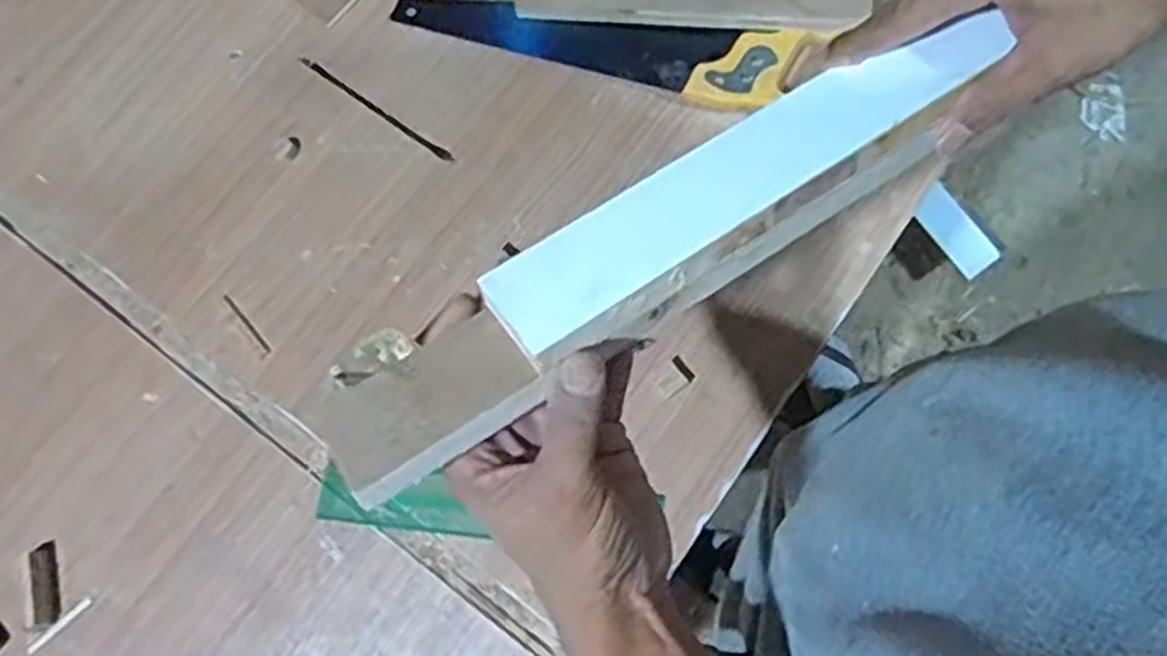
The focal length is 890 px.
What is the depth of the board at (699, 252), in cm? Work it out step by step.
Edges: (327, 451), (1005, 26)
Actual size ~ 34.1 cm
Apparent size = sqrt((1005 - 327)**2 + (451 - 26)**2) = 800 px
Depth = focal length * actual size / apparent size = 890 * 34.1 / 800 = 37.9 cm
